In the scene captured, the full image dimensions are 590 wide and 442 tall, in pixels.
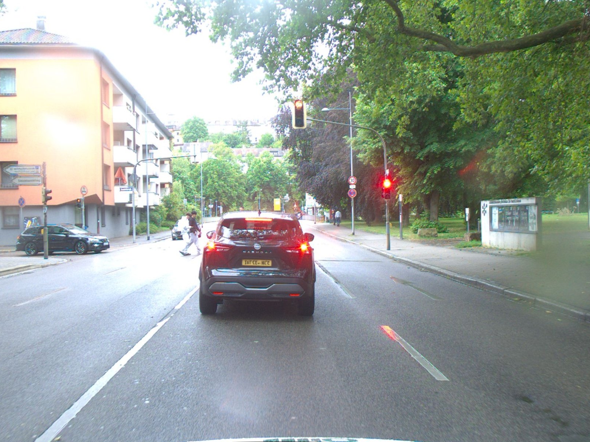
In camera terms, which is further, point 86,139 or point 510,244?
point 86,139

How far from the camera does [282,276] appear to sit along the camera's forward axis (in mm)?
8731

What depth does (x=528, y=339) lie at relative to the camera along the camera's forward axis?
7.86 metres

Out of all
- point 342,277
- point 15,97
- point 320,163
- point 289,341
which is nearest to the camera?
point 289,341

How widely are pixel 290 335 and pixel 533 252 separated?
1319 centimetres

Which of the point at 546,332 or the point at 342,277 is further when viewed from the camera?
the point at 342,277

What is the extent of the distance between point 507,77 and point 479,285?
7.39 metres

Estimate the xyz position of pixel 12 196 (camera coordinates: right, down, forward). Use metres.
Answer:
(-17.63, -1.43, 36.73)

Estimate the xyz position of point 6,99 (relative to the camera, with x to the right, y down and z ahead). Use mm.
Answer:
(-17973, -7219, 36574)

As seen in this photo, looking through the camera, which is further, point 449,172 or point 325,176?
point 325,176

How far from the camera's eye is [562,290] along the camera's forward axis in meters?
11.8

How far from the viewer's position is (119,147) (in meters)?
42.8

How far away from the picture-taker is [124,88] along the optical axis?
156ft

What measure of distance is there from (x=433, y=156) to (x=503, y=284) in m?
25.8

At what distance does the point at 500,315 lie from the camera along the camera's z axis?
32.0 feet

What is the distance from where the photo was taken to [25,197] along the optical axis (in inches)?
1451

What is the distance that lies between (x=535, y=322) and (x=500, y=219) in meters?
15.2

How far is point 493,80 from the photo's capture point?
22.1 meters

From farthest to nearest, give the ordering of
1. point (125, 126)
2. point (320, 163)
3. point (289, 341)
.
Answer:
point (320, 163)
point (125, 126)
point (289, 341)

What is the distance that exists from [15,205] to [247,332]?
3312cm

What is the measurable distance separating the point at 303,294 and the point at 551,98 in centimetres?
1628

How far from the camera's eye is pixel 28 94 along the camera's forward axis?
1447 inches

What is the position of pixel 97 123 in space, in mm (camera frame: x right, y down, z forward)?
(-12543, -5881, 37482)
